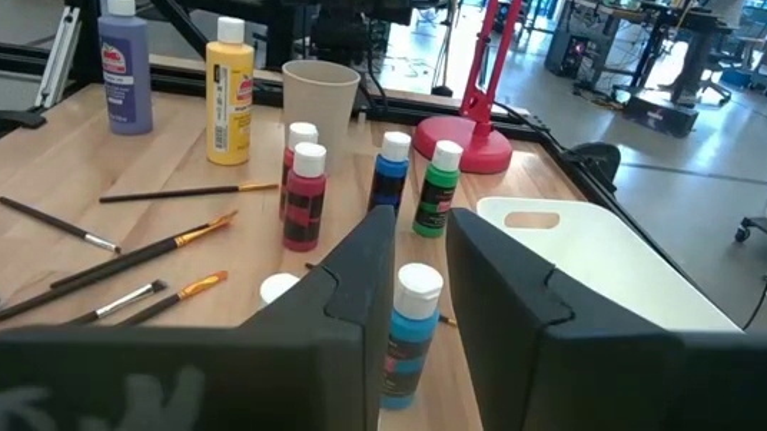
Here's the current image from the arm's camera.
Prompt: How long is the yellow bottle seen at (231, 53) in reality in cm?
Response: 16.3 centimeters

Prompt: Before the grasp: does the yellow bottle seen at (231, 53) fit within a 9 centimeters grip aperture? Reply YES or NO.
Response: YES

Prompt: To grasp the red paint bottle seen at (306, 181), what opening width is needed in cm?
Response: 3.1 centimeters

Prompt: Is the blue bottle seen at (414, 315) farther from the camera than the yellow bottle seen at (231, 53), or is it the other way around?
Response: The yellow bottle

